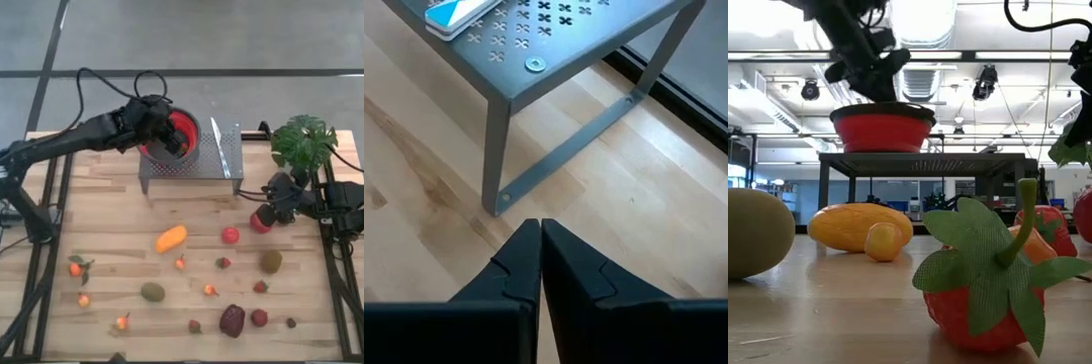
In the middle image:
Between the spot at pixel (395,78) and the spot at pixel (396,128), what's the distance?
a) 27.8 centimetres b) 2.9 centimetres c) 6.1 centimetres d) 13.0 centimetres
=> c)
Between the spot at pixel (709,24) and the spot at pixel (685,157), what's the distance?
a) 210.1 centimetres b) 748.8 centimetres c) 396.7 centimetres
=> a)
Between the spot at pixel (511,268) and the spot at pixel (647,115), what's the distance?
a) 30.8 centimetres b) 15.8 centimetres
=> a)
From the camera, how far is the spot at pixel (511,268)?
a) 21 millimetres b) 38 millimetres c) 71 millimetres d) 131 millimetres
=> c)
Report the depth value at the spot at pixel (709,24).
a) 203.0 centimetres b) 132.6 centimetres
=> a)
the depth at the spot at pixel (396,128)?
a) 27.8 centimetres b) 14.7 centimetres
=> a)
